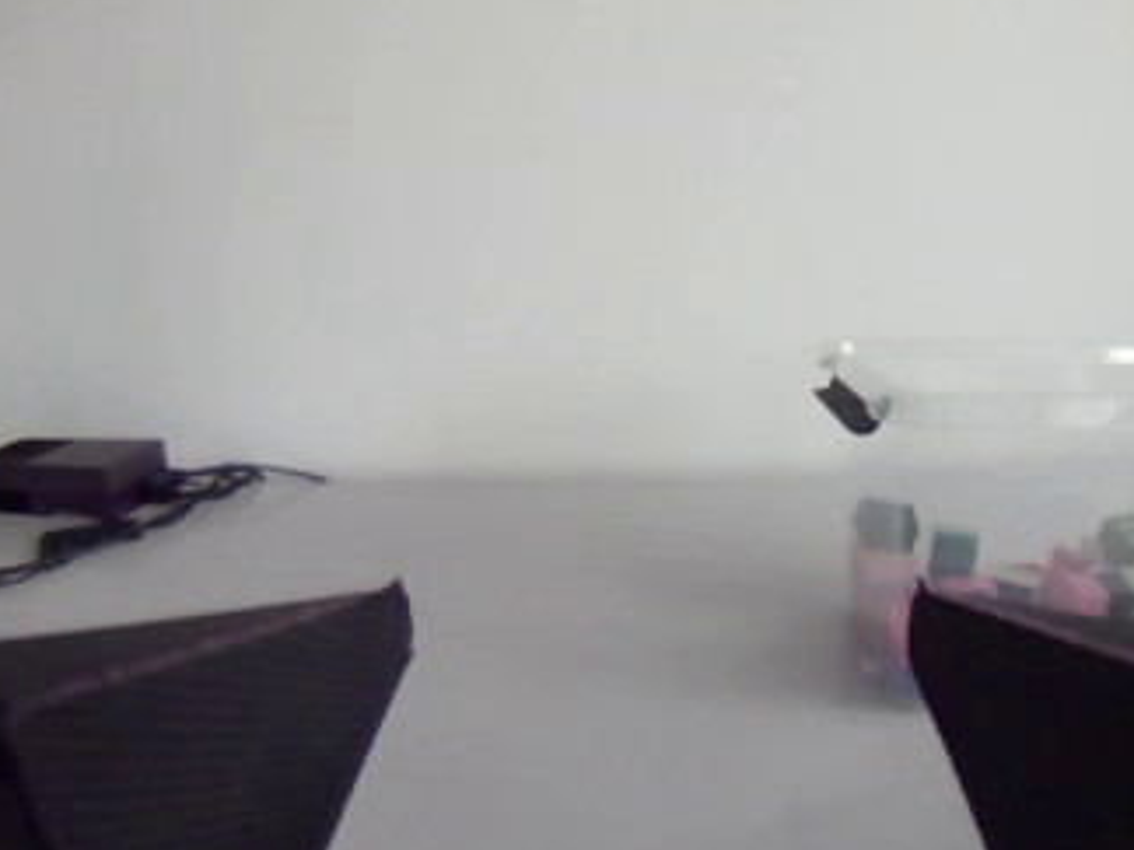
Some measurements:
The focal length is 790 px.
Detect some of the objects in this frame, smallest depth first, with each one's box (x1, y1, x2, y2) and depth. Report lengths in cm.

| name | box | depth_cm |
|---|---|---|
| colored block | [931, 528, 980, 581] | 36.4 |
| colored block | [994, 563, 1043, 605] | 37.0 |
| colored block | [1040, 567, 1113, 616] | 37.4 |

